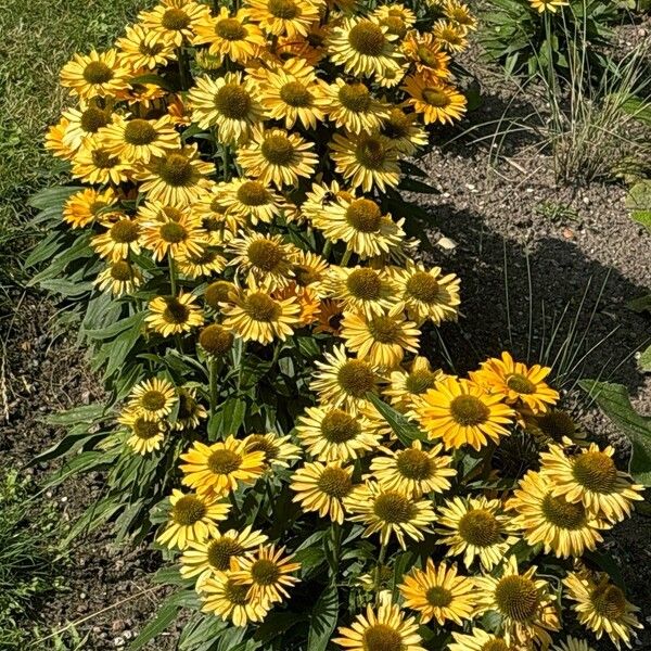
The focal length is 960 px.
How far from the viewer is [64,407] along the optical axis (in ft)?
11.8

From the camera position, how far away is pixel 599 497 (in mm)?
2115

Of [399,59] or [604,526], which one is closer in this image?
[604,526]

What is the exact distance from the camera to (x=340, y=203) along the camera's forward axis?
2785 millimetres

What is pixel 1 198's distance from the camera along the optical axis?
402 centimetres

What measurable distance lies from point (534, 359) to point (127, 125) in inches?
71.5

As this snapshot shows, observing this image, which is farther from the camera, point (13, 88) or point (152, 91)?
point (13, 88)

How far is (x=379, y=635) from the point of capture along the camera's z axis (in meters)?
2.06

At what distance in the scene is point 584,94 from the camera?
5.02 meters

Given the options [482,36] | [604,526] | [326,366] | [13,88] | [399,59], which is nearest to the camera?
[604,526]

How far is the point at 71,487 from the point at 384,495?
1534 millimetres

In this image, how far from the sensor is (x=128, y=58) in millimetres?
3131

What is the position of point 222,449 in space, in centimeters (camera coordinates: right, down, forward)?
(-25, 30, 230)

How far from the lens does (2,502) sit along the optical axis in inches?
126

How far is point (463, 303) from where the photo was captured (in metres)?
3.99

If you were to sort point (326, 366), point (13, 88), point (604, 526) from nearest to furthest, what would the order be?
1. point (604, 526)
2. point (326, 366)
3. point (13, 88)

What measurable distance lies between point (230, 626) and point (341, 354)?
752 millimetres

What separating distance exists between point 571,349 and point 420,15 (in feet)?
5.29

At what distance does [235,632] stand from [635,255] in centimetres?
276

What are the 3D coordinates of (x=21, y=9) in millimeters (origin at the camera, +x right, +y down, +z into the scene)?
(-1591, -1653, 5023)

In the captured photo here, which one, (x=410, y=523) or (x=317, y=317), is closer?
(x=410, y=523)

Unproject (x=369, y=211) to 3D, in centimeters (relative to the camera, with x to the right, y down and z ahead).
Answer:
(12, -32, 266)

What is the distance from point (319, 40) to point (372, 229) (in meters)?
0.74
